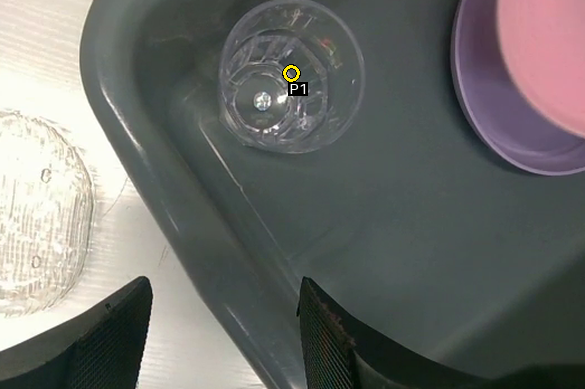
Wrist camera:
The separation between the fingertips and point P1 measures 22.7cm.
